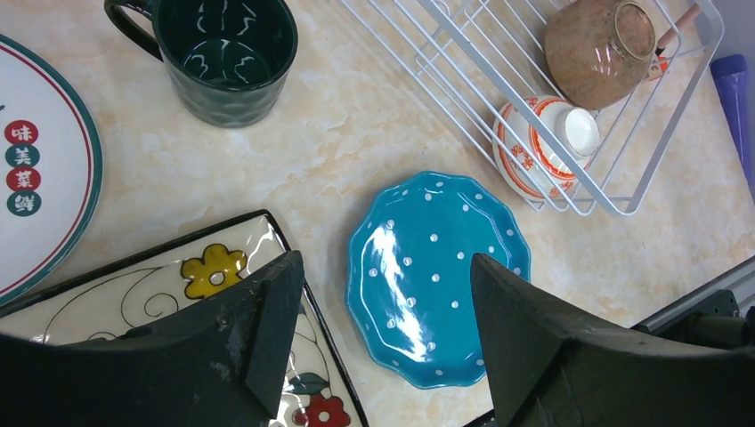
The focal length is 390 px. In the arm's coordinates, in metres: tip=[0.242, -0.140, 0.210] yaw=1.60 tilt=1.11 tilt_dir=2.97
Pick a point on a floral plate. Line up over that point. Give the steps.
Floral plate: pixel (178, 276)
Going straight down, the gripper lands at: (298, 279)
Gap right in the picture ≈ -0.090 m
Gap up in the picture ≈ 0.001 m
Picture right, in the arm's axes = (cos(yaw), sin(yaw)) = (cos(1.60), sin(1.60)) = (-0.029, 1.000)
Picture up, in the arm's axes = (-sin(yaw), cos(yaw)) = (-1.000, -0.029)
Move = gap right · picture right + gap up · picture up = -0.090 · (-0.029, 1.000) + 0.001 · (-1.000, -0.029) = (0.002, -0.090) m
New position = tip + move = (0.242, -0.140) + (0.002, -0.090) = (0.244, -0.230) m
Length of the move = √(0.002² + (-0.090)²) = 0.090 m
Lined up before the move (within 0.02 m)? 0.090 ≥ 0.02, so no
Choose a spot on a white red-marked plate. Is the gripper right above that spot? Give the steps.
White red-marked plate: pixel (36, 169)
Going straight down, the gripper lands at: (298, 279)
Gap right in the picture ≈ -0.186 m
Gap up in the picture ≈ 0.072 m
Picture right, in the arm's axes = (cos(yaw), sin(yaw)) = (cos(1.60), sin(1.60)) = (-0.029, 1.000)
Picture up, in the arm's axes = (-sin(yaw), cos(yaw)) = (-1.000, -0.029)
Move = gap right · picture right + gap up · picture up = -0.186 · (-0.029, 1.000) + 0.072 · (-1.000, -0.029) = (-0.067, -0.188) m
New position = tip + move = (0.242, -0.140) + (-0.067, -0.188) = (0.175, -0.328) m
Length of the move = √((-0.067)² + (-0.188)²) = 0.200 m
Lined up (within 0.02 m)? 0.200 ≥ 0.02, so no
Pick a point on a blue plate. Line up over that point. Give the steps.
Blue plate: pixel (436, 276)
Going straight down, the gripper lands at: (298, 279)
Gap right in the picture ≈ 0.128 m
Gap up in the picture ≈ 0.005 m
Picture right, in the arm's axes = (cos(yaw), sin(yaw)) = (cos(1.60), sin(1.60)) = (-0.029, 1.000)
Picture up, in the arm's axes = (-sin(yaw), cos(yaw)) = (-1.000, -0.029)
Move = gap right · picture right + gap up · picture up = 0.128 · (-0.029, 1.000) + 0.005 · (-1.000, -0.029) = (-0.009, 0.128) m
New position = tip + move = (0.242, -0.140) + (-0.009, 0.128) = (0.233, -0.012) m
Length of the move = √((-0.009)² + 0.128²) = 0.128 m
Lined up before the move (within 0.02 m)? 0.128 ≥ 0.02, so no
